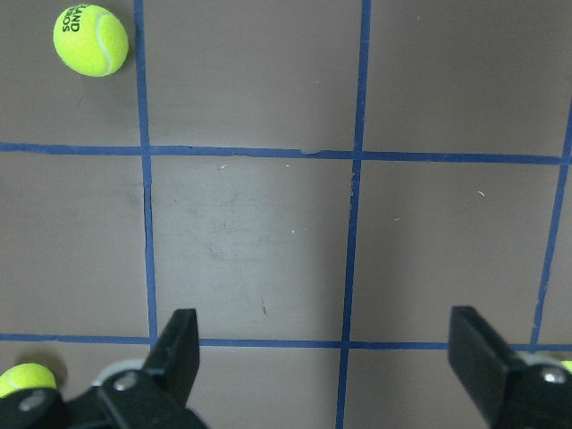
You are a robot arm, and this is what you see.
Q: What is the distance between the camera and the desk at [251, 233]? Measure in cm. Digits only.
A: 49.2
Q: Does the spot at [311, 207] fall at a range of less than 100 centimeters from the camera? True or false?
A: true
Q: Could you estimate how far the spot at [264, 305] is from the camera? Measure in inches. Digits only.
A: 20.2
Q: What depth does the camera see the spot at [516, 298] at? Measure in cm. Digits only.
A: 51.6
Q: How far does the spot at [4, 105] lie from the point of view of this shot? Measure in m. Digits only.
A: 0.456
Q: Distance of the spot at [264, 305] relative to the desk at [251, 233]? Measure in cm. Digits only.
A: 9.2
